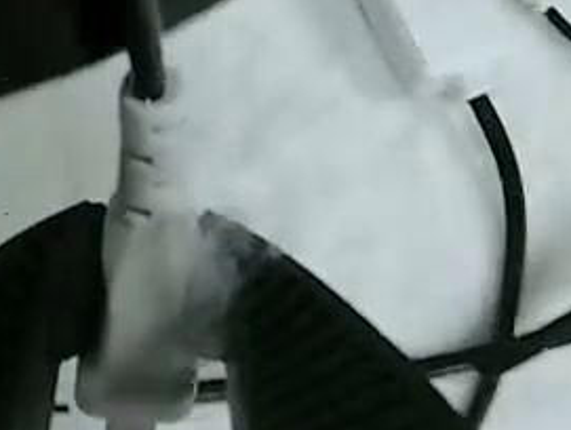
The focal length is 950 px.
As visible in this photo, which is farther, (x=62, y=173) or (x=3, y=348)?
(x=62, y=173)

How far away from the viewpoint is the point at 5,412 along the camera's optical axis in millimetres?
96

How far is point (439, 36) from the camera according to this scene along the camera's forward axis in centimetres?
24.9

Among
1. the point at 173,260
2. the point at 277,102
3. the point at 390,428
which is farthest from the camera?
the point at 277,102

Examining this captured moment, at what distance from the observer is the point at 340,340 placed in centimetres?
11.2

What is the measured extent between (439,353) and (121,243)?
0.449 ft

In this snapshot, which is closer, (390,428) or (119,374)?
(390,428)

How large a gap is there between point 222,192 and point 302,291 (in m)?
0.130

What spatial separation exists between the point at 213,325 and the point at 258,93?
0.143 meters

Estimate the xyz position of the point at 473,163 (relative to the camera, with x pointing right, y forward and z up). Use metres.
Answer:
(0.050, 0.258, 0.014)

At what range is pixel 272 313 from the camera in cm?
11.8

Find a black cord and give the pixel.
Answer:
(144, 41)

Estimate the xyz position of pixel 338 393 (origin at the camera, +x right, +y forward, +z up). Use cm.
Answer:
(0.5, 10.3, -1.8)

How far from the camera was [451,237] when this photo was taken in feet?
0.820

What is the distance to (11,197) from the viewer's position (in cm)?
24.4

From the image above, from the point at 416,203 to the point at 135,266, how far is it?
0.143 metres

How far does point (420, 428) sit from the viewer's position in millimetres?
96

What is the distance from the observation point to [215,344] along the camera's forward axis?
5.02 inches
